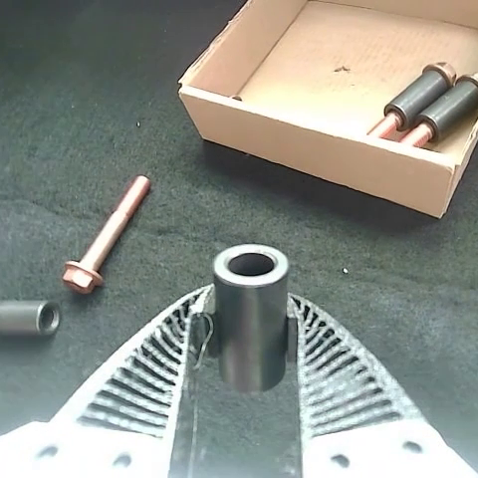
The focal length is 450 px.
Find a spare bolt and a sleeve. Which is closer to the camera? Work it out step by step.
Spare bolt: at (108, 233), depth ≈ 25.5 cm
Sleeve: at (252, 334), depth ≈ 11.4 cm
Depths: 11.4 < 25.5
Closer: sleeve
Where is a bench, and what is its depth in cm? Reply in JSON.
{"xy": [45, 99], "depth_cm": 35.5}
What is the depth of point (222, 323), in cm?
11.7
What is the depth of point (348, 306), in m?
0.219
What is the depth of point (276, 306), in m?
0.113
